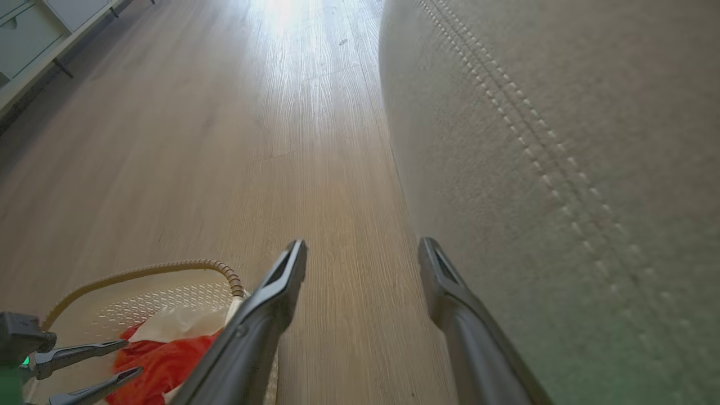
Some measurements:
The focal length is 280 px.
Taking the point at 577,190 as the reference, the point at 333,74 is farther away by 673 millimeters.
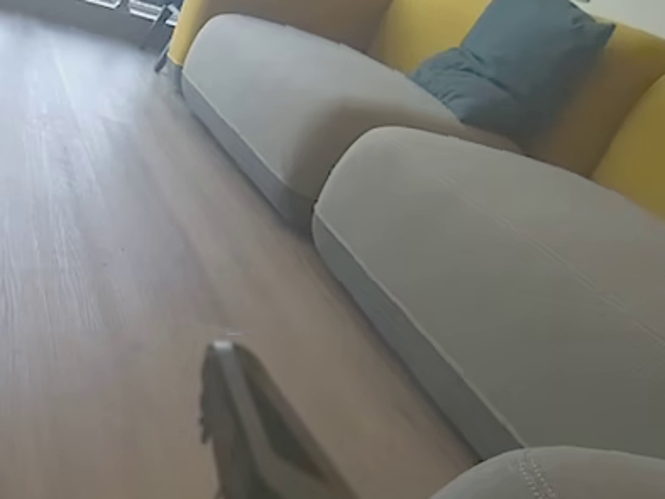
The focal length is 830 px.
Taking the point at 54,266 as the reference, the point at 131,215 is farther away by 332 millimeters.
